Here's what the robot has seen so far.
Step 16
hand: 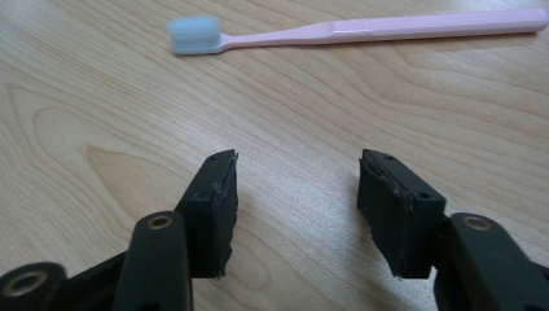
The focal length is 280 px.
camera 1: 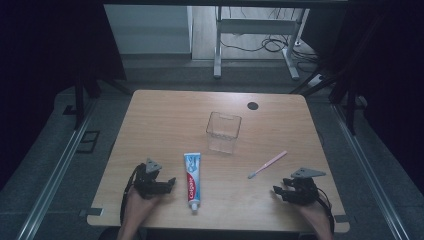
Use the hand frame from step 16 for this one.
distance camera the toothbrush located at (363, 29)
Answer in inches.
5.6
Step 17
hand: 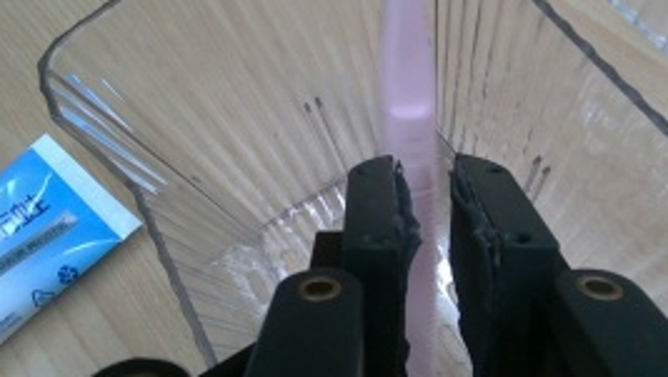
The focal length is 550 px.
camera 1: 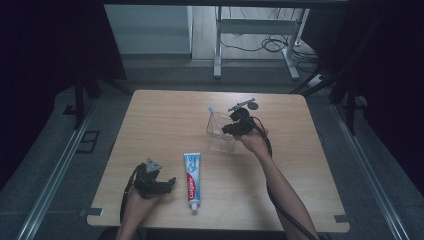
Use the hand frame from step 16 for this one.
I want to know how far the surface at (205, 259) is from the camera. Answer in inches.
2.8
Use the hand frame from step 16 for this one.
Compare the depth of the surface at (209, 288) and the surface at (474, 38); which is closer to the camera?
surface at (209, 288)
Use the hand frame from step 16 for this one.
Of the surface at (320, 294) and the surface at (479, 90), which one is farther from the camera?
surface at (479, 90)
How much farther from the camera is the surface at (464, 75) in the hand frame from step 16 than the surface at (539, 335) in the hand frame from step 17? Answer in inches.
2.3
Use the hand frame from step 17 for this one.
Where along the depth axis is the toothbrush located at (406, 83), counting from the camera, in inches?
3.7
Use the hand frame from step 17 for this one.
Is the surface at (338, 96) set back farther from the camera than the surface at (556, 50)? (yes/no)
yes
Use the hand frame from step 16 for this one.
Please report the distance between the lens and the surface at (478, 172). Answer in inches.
4.4
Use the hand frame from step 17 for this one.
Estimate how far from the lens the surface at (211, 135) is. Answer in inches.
5.4
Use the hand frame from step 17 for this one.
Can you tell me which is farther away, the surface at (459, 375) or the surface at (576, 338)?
surface at (459, 375)
